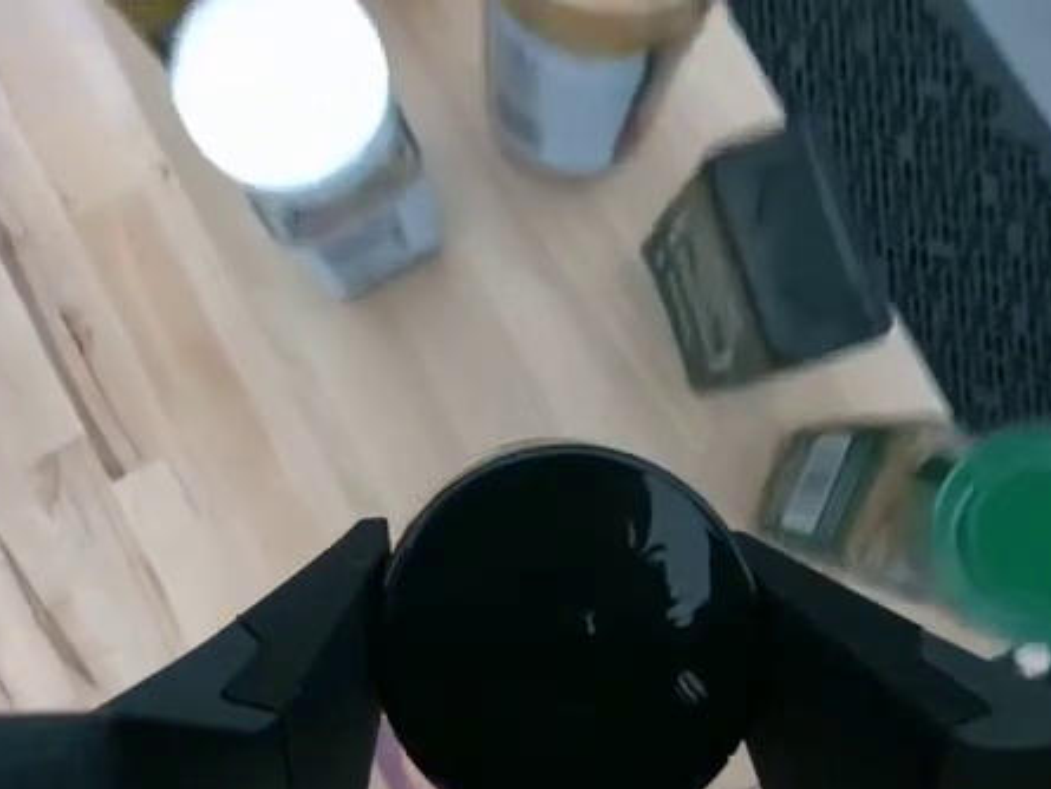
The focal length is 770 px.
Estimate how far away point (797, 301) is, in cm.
18.0
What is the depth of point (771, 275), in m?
0.181
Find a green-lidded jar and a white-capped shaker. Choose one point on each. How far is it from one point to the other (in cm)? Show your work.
Green-lidded jar: pixel (1014, 532), depth: about 15.4 cm
White-capped shaker: pixel (296, 107), depth: about 15.8 cm
Offset in the image plane: about 17.1 cm
Depth offset = 15.8 - 15.4 = 0.4 cm
Total distance = sqrt(offset in the image plane^2 + depth offset^2) = sqrt(17.1^2 + 0.4^2) = 17.1 cm
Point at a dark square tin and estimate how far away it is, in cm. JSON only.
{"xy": [766, 246], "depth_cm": 18.1}
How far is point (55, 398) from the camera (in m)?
0.414
